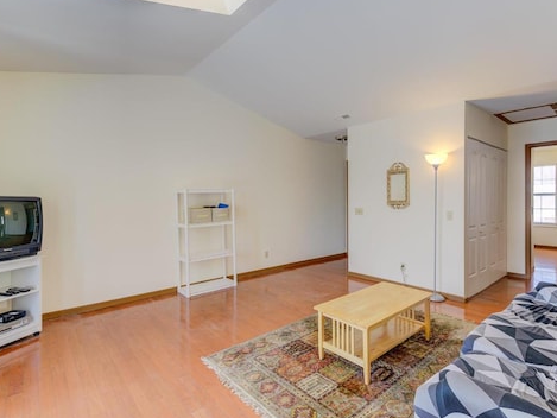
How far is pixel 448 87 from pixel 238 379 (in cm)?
358

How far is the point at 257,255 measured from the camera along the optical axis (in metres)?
5.38

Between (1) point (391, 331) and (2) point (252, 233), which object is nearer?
(1) point (391, 331)

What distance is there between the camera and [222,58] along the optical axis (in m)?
3.78

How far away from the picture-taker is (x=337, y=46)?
3157mm

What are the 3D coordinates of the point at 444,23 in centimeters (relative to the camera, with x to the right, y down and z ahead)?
(138, -155, 256)

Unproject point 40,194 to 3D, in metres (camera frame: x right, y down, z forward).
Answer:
(-2.62, -0.17, 3.57)

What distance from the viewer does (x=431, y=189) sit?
13.4 ft

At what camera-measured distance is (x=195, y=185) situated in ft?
15.4

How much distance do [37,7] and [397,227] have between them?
4.43 m

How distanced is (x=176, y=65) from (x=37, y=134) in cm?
173

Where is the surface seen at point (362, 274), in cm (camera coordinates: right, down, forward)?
(133, 103, 497)

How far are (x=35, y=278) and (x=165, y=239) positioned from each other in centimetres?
151

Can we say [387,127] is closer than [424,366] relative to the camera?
No

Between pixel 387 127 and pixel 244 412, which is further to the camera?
pixel 387 127

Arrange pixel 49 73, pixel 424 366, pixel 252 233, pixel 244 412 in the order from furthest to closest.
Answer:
pixel 252 233 > pixel 49 73 > pixel 424 366 > pixel 244 412

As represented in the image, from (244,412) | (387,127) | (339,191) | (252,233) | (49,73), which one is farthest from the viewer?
(339,191)

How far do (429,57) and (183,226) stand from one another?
11.6 ft

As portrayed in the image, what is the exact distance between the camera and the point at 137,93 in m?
4.15

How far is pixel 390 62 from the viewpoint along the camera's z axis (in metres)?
3.23

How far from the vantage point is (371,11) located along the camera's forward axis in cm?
262

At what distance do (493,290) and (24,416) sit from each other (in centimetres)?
508

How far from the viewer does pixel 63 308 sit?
3.71m
